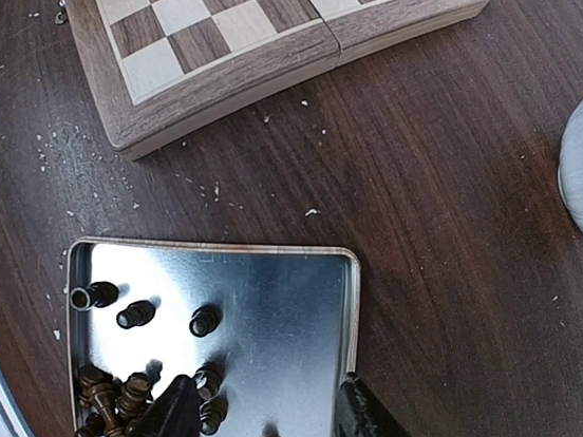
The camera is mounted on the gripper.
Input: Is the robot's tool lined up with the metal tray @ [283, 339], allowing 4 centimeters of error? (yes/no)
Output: no
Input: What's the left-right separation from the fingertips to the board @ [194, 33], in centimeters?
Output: 4.1 centimeters left
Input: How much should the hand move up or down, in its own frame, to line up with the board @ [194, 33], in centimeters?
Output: 9.9 centimeters up
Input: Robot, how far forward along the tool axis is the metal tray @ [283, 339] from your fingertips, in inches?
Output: 3.3 inches
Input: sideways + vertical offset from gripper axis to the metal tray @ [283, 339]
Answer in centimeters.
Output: 1.2 centimeters right and 6.4 centimeters down
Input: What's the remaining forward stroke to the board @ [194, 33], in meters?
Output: 0.155 meters
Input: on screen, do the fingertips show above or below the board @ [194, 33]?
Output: below
